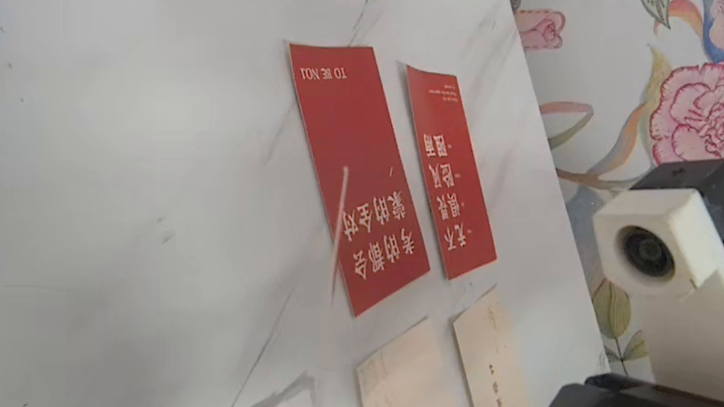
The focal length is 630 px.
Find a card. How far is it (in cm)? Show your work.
Position in the image: (381, 255)
Endpoints: (330, 47), (391, 293)
Size in the image = sqrt((391 - 330)^2 + (293 - 47)^2) = 253 px
True size: about 14.2 cm
Depth = focal length * true size / size in the image = 630 * 14.2 / 253 = 35.4 cm
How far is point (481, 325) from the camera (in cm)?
44.9
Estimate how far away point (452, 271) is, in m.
0.43
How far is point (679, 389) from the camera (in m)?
0.23
